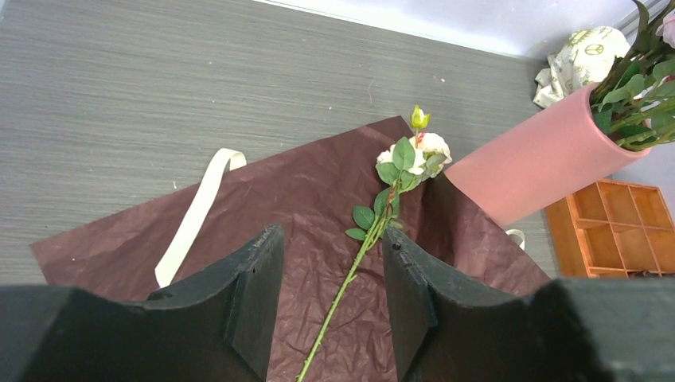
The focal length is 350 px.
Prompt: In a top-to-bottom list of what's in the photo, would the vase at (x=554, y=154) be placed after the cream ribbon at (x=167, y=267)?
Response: No.

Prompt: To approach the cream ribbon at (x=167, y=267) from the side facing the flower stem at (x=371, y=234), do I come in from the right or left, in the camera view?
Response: Right.

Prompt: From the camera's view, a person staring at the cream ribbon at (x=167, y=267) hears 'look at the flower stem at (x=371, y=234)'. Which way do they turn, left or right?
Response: Right.

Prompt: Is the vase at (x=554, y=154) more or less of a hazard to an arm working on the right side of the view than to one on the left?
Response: More.

